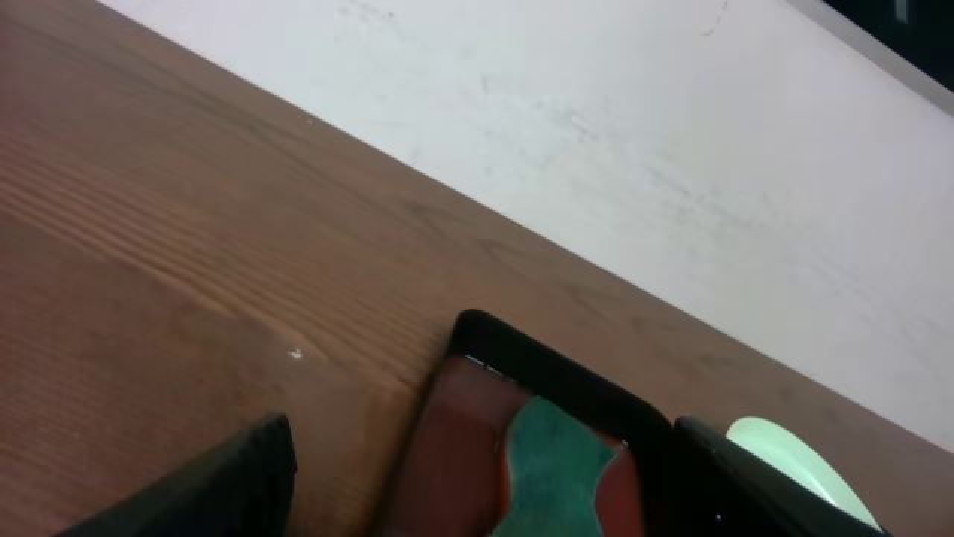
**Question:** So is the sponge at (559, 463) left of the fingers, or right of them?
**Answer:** right

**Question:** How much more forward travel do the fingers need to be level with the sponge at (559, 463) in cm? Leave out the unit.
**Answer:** 14.1

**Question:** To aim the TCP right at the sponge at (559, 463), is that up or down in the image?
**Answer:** down

